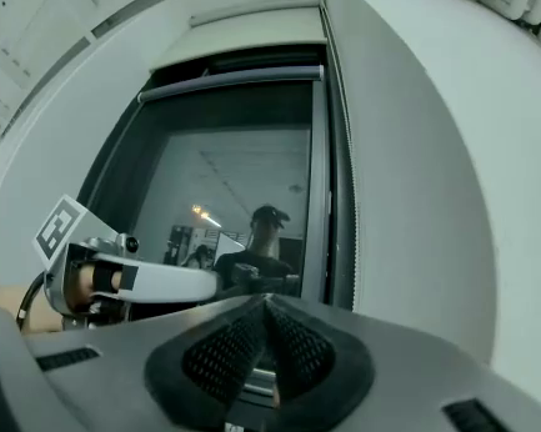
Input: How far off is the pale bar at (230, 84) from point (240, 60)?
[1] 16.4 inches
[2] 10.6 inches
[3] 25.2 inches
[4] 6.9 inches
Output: [4] 6.9 inches
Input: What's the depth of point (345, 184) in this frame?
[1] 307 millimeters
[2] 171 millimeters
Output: [1] 307 millimeters
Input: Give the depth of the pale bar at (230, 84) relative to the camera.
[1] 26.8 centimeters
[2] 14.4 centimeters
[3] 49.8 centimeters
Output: [3] 49.8 centimeters
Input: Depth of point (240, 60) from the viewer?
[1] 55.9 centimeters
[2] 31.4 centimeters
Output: [1] 55.9 centimeters
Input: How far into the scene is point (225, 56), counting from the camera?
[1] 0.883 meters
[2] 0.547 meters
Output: [2] 0.547 meters
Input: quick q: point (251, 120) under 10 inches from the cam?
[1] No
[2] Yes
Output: [1] No
